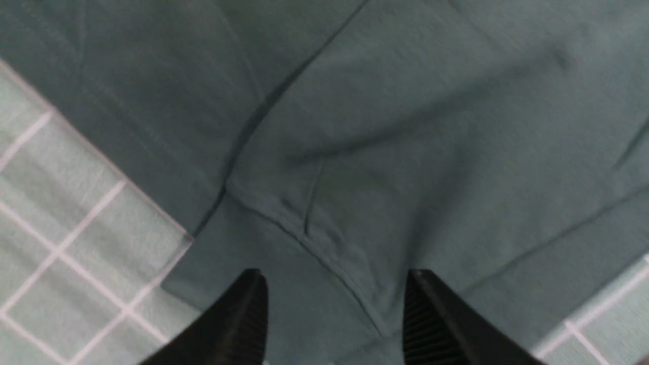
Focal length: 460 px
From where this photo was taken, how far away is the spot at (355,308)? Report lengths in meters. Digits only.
0.214

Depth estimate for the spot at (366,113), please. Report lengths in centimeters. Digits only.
19.1

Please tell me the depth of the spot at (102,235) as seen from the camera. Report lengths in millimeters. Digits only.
199

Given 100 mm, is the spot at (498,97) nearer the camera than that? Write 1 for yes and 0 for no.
0

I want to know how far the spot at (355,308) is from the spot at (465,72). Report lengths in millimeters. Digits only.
116

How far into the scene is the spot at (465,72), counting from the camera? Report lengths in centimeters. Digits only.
18.9

